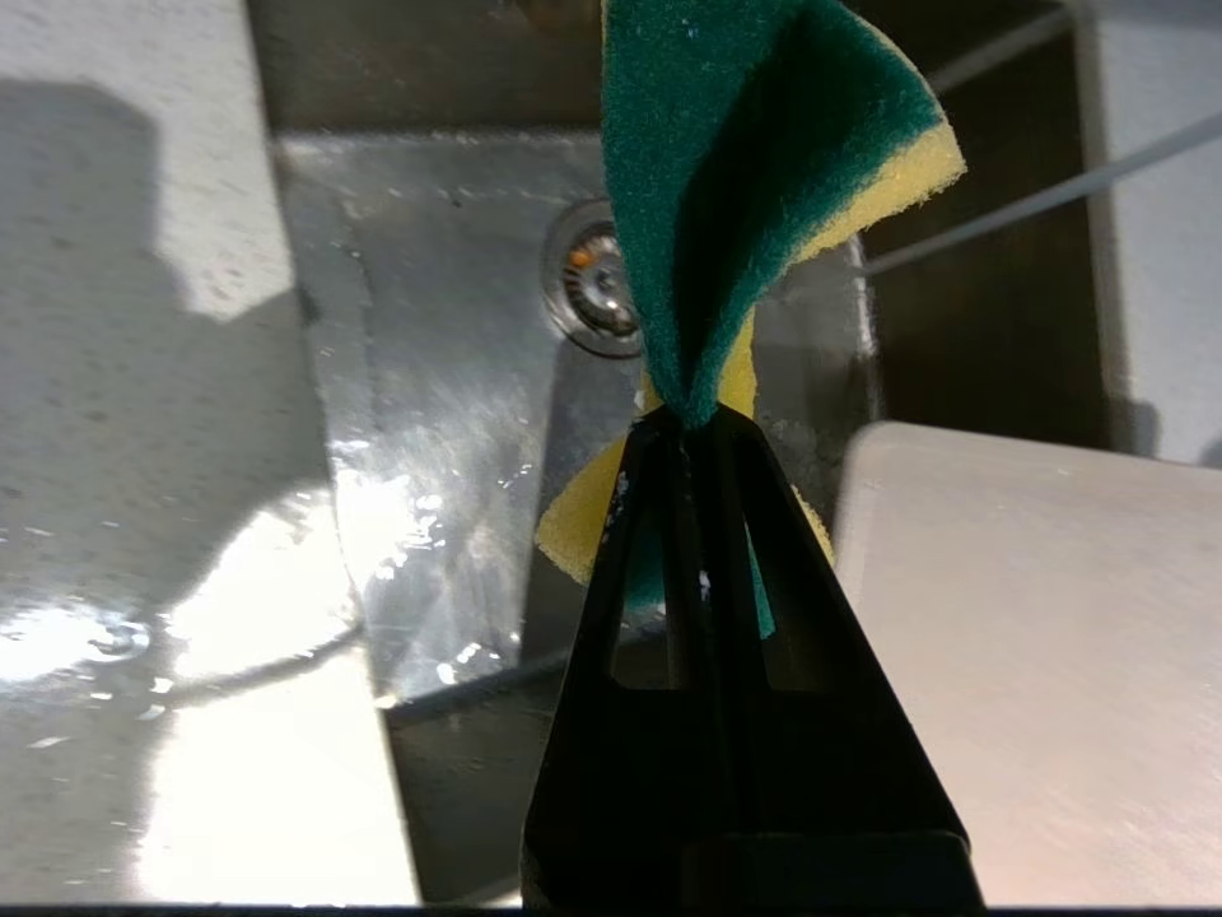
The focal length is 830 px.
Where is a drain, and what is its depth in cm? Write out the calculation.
Position in the image: (583, 284)
Edges: (568, 210), (601, 354)
Apparent size = sqrt((601 - 568)**2 + (354 - 210)**2) = 148 px
True size ~ 10.8 cm
Distance from the camera = focal length * true size / apparent size = 830 * 10.8 / 148 = 60.6 cm
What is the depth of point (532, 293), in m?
0.599
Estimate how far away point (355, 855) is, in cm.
32.3
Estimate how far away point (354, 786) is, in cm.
32.4
